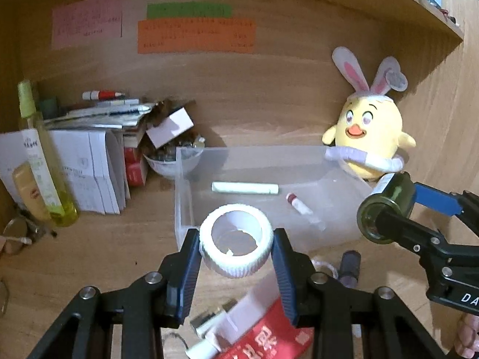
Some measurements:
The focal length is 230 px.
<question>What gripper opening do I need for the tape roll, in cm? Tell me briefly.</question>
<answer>Close to 3.6 centimeters.</answer>
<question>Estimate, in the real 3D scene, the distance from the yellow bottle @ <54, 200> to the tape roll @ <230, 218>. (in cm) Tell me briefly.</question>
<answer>About 28.4 centimeters, straight-line.</answer>
